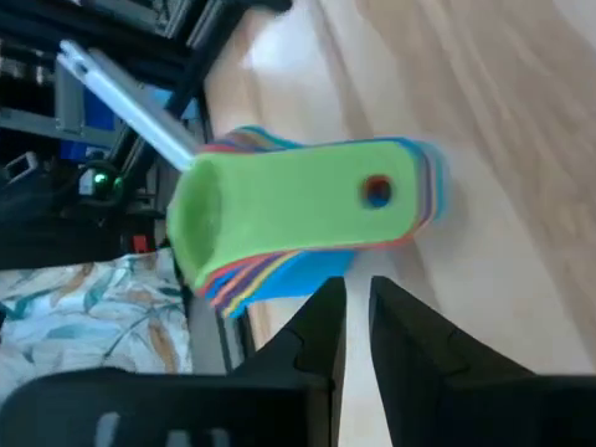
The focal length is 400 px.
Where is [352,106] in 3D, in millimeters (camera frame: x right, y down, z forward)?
(29, -63, 214)

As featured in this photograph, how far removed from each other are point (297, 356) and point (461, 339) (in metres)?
0.03

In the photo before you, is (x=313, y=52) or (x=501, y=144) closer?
(x=501, y=144)

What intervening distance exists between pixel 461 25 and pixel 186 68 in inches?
10.05

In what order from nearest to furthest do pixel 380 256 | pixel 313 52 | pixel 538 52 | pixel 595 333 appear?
pixel 595 333
pixel 538 52
pixel 380 256
pixel 313 52

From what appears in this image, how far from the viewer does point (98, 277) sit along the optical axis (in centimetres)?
206.8

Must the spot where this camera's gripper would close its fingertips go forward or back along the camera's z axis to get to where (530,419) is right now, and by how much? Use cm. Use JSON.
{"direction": "back", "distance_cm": 7.0}

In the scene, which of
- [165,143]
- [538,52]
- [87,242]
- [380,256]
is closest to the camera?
[538,52]

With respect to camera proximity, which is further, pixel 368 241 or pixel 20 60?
pixel 20 60

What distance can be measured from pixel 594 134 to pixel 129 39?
1.064ft

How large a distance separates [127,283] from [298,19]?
6.848 feet

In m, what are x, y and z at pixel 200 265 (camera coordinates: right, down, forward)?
(-0.044, 0.019, 0.184)

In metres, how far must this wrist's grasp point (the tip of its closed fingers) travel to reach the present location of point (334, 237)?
0.03

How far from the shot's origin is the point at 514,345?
0.14 meters

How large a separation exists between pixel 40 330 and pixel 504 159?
2217 mm

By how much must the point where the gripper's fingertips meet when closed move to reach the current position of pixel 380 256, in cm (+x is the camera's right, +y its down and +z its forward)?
(2.3, -0.4, 8.1)

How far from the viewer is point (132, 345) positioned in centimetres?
205.9

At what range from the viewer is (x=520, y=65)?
143mm

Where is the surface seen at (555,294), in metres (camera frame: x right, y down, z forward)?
(0.086, 0.024, 0.128)

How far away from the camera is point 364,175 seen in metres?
0.13

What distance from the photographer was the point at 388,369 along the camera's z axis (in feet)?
0.28

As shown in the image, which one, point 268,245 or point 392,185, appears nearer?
point 392,185

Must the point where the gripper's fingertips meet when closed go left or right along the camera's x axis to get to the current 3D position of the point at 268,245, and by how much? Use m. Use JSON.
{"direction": "left", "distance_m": 0.027}

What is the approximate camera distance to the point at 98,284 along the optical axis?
2.05 meters

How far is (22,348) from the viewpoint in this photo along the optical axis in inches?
72.55

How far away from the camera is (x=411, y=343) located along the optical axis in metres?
0.07

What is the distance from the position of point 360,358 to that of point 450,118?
0.387 ft
